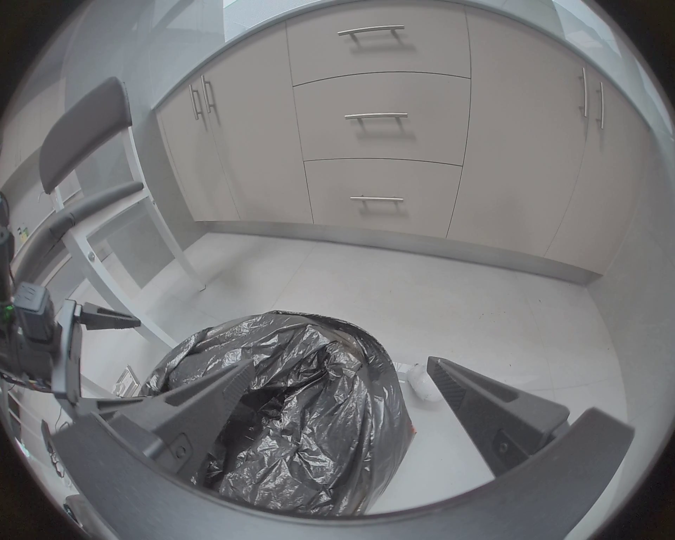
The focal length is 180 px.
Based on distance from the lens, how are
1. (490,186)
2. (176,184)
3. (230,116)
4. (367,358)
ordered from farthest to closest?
(176,184) → (230,116) → (490,186) → (367,358)

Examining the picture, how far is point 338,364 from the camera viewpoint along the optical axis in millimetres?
149

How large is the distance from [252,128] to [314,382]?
70.0 cm

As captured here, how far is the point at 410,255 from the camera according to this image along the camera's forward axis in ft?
2.139

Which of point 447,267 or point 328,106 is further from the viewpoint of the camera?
point 447,267

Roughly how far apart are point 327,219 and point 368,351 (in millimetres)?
529

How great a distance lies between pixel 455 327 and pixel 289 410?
455 mm

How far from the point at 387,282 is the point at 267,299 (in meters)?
0.383

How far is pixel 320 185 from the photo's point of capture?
0.549m

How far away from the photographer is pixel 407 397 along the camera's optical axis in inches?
12.30

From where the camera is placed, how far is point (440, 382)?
7.5 cm

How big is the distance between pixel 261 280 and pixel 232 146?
50.7 cm

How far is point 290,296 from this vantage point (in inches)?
21.71

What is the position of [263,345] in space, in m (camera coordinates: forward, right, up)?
(0.157, -0.069, -0.070)

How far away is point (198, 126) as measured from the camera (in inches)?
19.51

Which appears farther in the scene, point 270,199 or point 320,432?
point 270,199

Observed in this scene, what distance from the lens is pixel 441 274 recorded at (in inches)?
22.12

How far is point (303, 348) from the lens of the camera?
0.158 m

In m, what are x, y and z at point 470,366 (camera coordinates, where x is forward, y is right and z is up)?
(0.336, 0.310, -0.222)

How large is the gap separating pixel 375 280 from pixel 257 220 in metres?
0.547

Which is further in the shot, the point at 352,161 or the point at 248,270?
the point at 248,270

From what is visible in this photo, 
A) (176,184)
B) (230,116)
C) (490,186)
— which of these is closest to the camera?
(490,186)

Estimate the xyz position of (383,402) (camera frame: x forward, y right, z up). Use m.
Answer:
(0.119, 0.036, -0.101)
